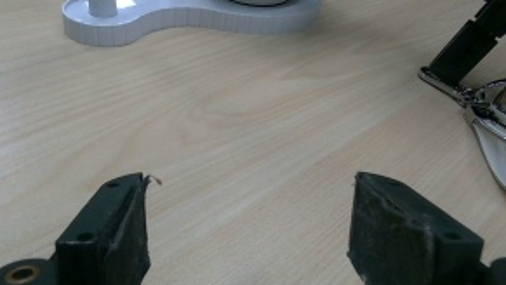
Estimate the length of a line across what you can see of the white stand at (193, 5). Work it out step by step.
Actual span ≈ 21.5 cm
Opposite edges: (63, 5), (319, 5)
Span in pixels = 319 - 63 = 256 px
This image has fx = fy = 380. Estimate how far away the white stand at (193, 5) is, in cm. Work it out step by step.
Depth = focal length * actual span / span in pixels = 380 * 21.5 / 256 = 31.9 cm
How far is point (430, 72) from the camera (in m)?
0.289
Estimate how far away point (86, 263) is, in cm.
6.9
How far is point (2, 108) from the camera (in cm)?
20.8
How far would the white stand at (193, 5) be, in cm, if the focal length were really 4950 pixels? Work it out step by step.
Depth = focal length * actual span / span in pixels = 4950 * 21.5 / 256 = 415.7 cm
